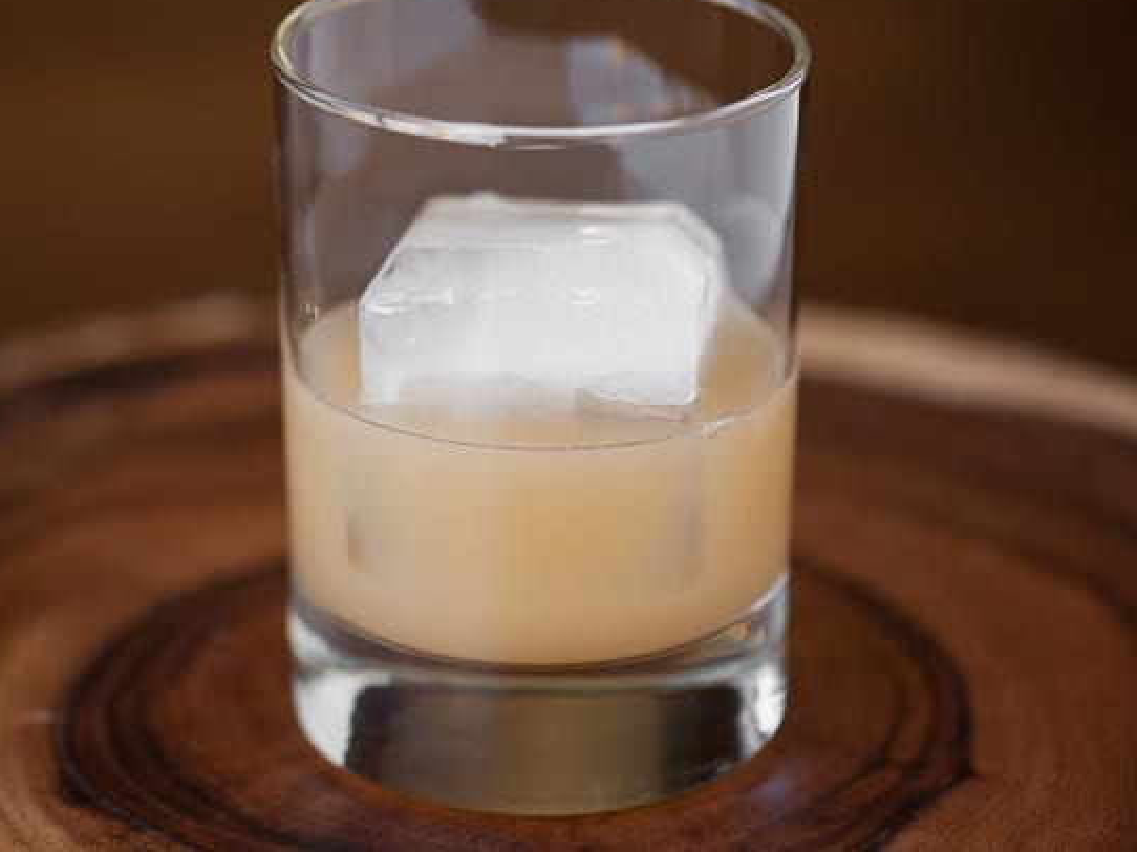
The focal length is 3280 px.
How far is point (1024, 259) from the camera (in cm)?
75.6
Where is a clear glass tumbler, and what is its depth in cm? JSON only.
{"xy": [535, 376], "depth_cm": 47.4}
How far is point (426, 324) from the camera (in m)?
0.475
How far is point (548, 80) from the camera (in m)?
0.525
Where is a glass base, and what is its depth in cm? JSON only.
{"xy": [542, 714], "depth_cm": 48.7}
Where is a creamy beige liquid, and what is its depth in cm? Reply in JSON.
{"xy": [538, 510], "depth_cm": 47.6}
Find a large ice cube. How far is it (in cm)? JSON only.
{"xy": [544, 307], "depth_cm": 47.3}
